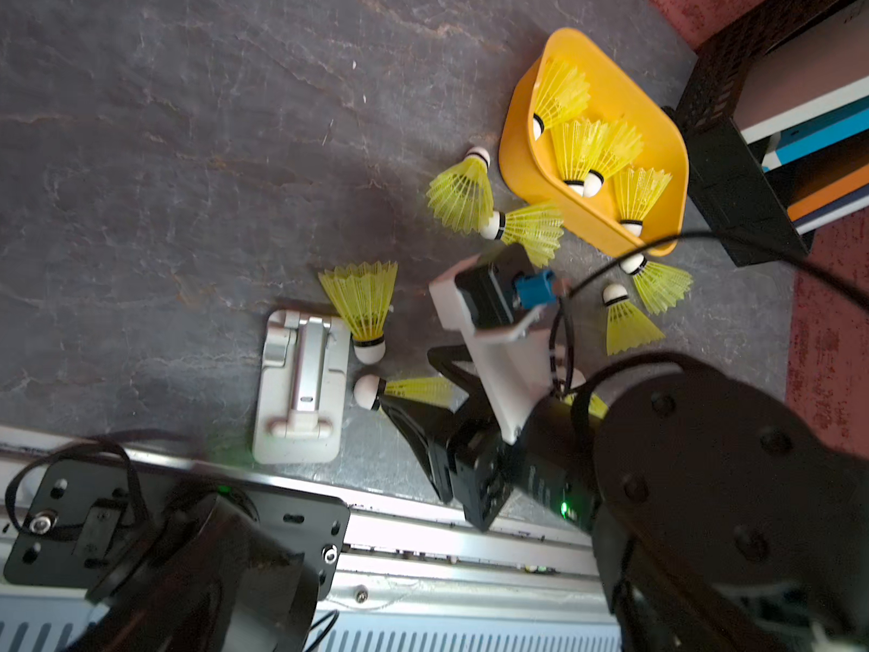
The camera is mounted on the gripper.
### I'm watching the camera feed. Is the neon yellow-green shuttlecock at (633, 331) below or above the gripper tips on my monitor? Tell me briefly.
The neon yellow-green shuttlecock at (633, 331) appears above the gripper tips in the 2D image.

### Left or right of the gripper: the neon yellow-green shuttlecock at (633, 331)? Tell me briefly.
Going by the photo, right.

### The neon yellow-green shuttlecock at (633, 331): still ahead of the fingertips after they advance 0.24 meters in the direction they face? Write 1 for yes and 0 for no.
1

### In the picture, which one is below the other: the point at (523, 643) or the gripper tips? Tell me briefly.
The point at (523, 643) appears below the gripper tips in the picture.

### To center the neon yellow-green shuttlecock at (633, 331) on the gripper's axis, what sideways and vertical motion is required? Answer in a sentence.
It's 0.249 meters to the right and 0.113 meters down in the gripper's frame.

